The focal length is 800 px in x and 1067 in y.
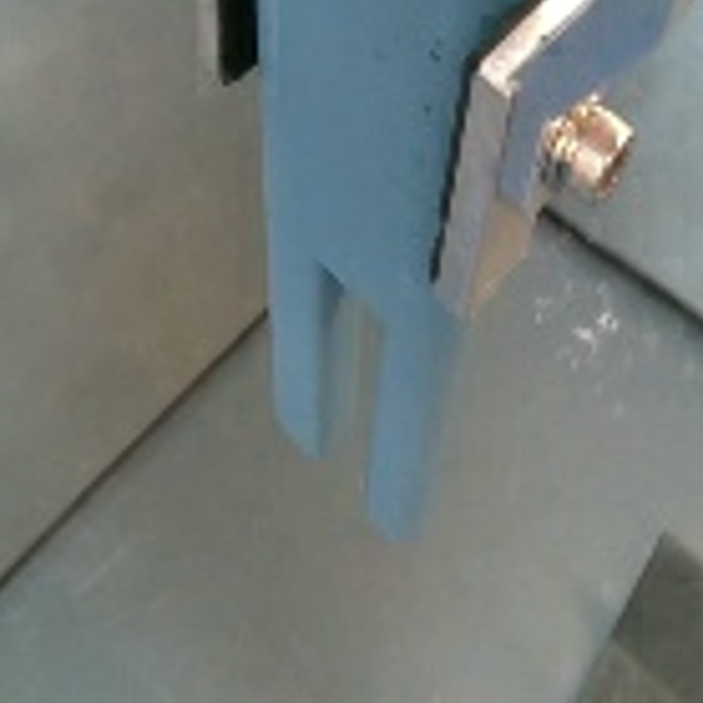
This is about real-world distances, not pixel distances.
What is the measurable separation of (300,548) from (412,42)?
26.7 cm

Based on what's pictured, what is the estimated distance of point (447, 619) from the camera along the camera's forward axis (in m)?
0.355

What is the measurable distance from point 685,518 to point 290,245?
0.269m

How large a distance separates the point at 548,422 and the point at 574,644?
0.286 ft

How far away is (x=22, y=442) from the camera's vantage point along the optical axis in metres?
0.352

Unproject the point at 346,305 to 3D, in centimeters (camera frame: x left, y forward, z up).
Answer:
(0.2, 20.6, 0.9)

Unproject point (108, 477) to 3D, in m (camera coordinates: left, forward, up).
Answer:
(0.118, 0.381, -0.046)

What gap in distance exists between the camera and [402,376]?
0.607ft

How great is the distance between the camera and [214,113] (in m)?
0.405

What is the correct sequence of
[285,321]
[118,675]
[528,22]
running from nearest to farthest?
[528,22]
[285,321]
[118,675]

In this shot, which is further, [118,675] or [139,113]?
[139,113]

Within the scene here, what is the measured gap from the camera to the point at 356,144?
5.91 inches

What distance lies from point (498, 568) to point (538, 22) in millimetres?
285

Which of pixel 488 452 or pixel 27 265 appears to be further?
pixel 488 452

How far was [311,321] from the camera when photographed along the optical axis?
203 mm

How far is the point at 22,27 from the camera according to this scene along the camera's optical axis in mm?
350

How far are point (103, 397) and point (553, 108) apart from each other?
30.7 cm

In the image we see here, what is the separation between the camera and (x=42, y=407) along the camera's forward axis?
35.8 cm

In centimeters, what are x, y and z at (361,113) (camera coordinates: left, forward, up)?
(-0.2, 14.4, 3.3)

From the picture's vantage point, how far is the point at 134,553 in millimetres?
364

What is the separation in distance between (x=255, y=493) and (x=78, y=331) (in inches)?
4.01

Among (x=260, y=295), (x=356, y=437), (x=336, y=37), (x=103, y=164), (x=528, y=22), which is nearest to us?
(x=528, y=22)

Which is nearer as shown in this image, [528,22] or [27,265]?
[528,22]
